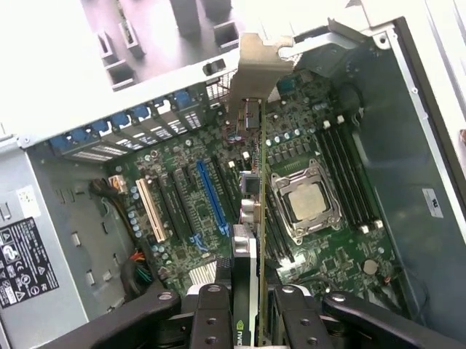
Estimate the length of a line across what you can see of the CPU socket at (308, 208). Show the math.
True size ≈ 8.2 cm
Endpoints: (294, 173), (318, 230)
Size in the image = √((318 − 294)² + (230 − 173)²) = 62 px
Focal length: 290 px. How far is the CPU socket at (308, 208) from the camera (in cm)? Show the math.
Depth = focal length × true size / size in the image = 290 × 8.2 / 62 = 38.4 cm
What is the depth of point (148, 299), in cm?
9.5
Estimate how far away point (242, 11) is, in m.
0.412
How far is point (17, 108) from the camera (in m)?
0.406
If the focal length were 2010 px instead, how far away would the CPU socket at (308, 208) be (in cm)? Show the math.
Depth = focal length × true size / size in the image = 2010 × 8.2 / 62 = 265.8 cm
